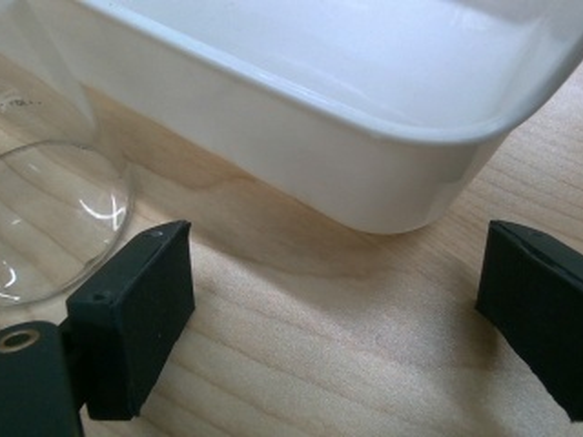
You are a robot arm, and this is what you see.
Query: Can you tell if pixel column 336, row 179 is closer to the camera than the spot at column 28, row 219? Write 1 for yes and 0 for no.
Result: 1
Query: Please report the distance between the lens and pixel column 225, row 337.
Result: 3.9 inches
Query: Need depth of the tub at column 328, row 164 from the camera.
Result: 3.1 inches
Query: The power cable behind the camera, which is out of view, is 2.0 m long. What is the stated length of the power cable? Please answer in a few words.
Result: 2.0 m
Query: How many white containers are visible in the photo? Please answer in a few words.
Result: One white container
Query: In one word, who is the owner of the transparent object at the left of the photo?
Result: Unknown
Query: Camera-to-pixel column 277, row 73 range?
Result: 5.6 inches
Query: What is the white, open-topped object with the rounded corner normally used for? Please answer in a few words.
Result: Holding or containing items
